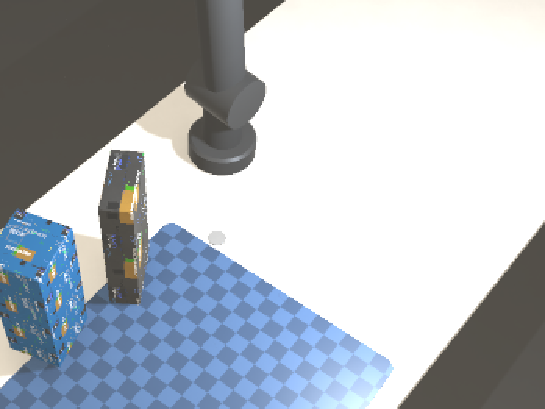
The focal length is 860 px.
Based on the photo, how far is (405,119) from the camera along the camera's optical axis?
132.0cm

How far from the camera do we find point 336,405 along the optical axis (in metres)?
1.019

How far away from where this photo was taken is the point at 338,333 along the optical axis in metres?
1.080

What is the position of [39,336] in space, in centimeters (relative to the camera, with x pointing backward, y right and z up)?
(-96.6, -26.7, -15.1)

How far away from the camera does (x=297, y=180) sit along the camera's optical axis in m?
1.229

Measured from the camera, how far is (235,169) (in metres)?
1.214

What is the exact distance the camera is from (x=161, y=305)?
1081 mm

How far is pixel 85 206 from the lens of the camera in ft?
3.833

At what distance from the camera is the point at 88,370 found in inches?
39.97

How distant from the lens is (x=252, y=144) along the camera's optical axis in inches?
47.92
